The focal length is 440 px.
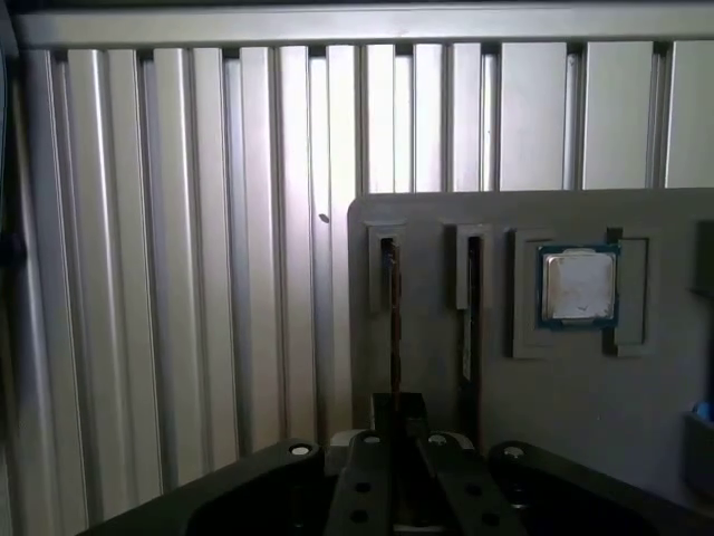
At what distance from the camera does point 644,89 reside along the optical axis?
20.1cm

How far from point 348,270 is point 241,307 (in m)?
0.055

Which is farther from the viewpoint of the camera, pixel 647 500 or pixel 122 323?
pixel 122 323

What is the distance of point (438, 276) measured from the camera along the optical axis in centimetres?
20.2

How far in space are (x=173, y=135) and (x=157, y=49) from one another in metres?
0.039

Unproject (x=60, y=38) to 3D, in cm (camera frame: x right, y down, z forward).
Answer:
(-13.7, -10.8, 20.1)

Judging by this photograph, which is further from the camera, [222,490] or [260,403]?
[260,403]

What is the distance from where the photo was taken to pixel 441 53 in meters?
0.201

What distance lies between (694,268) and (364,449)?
18.5cm

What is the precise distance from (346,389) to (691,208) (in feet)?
0.592

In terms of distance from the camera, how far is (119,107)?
20.4 cm

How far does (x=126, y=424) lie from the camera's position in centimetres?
21.8

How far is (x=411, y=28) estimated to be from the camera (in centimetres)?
20.0

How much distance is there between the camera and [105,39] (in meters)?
0.201

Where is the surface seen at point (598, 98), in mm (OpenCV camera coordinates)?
(111, -80, 202)

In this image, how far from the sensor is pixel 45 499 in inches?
8.75

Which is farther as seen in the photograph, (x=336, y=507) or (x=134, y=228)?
(x=134, y=228)
